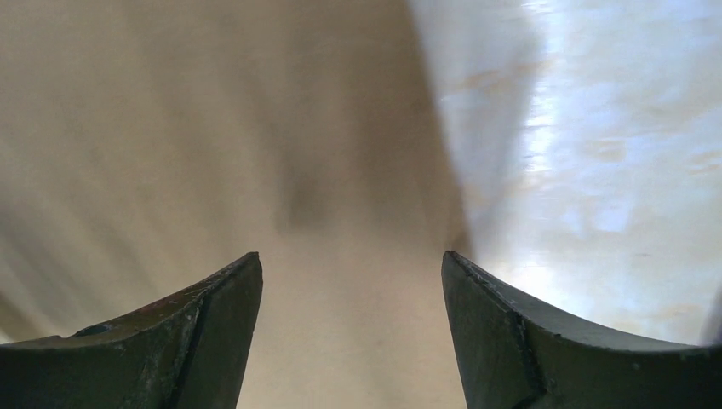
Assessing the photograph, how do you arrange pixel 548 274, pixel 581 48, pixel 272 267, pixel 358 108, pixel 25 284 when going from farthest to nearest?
pixel 25 284
pixel 272 267
pixel 548 274
pixel 358 108
pixel 581 48

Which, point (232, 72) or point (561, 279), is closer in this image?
point (232, 72)

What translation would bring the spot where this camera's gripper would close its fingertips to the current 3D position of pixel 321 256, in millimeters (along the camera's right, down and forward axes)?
(-14, 2, 21)

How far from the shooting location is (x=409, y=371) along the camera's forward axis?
0.204m

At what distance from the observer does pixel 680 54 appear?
0.103 metres

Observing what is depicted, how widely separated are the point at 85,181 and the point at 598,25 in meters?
0.212

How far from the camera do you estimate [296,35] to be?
0.119m

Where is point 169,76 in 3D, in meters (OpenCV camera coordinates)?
(-0.071, -0.048, 0.135)

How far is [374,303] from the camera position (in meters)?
0.180

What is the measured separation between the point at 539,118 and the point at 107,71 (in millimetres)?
157

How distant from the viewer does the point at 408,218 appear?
0.490ft

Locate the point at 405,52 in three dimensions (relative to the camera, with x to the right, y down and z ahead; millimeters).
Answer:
(14, -49, 116)

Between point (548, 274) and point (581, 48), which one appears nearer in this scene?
point (581, 48)

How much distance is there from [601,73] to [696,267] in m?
0.088

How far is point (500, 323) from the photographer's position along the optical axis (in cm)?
8.9

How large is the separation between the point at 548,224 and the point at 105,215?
203mm

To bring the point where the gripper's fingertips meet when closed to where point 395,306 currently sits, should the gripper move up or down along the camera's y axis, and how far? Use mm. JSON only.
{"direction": "down", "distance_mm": 28}

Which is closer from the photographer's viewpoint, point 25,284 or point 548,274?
point 548,274

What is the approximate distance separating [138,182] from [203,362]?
109 millimetres

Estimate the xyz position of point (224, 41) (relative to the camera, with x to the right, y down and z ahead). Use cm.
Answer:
(-4.7, -5.6, 12.4)

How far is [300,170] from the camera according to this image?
0.480 feet

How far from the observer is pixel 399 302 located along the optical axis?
17.6 centimetres

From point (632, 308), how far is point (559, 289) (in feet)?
0.103

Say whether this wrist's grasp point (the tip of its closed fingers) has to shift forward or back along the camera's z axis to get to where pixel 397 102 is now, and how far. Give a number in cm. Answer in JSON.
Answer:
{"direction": "back", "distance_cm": 2.4}

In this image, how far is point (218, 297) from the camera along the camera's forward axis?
0.099 metres

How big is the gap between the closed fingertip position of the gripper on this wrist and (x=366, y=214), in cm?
1.9

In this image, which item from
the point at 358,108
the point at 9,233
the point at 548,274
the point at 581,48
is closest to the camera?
the point at 581,48
